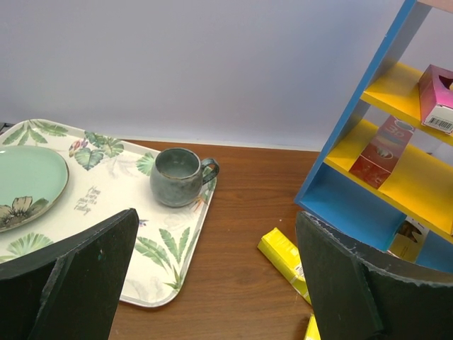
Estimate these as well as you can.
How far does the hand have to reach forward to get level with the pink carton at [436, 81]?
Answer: Measured along the approach axis, the fingertips are short of the pink carton at [436, 81] by 11.0 inches.
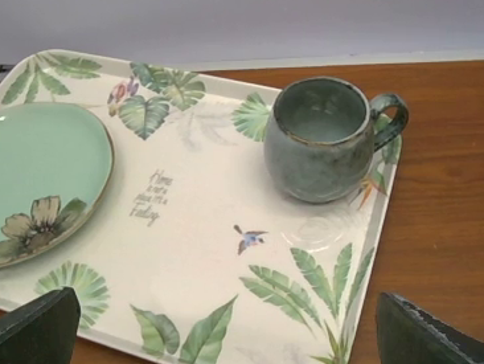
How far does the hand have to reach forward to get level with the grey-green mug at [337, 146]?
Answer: Measured along the approach axis, the fingertips are short of the grey-green mug at [337, 146] by 9.1 inches.
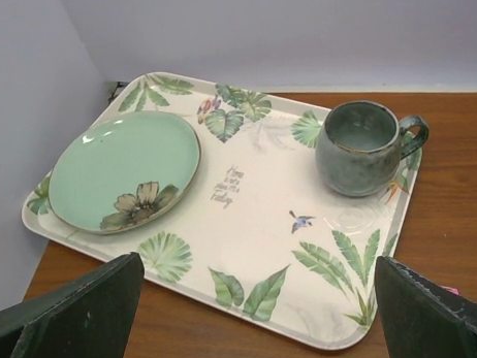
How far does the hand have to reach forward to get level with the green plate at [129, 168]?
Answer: Measured along the approach axis, the fingertips are short of the green plate at [129, 168] by 11.9 inches.
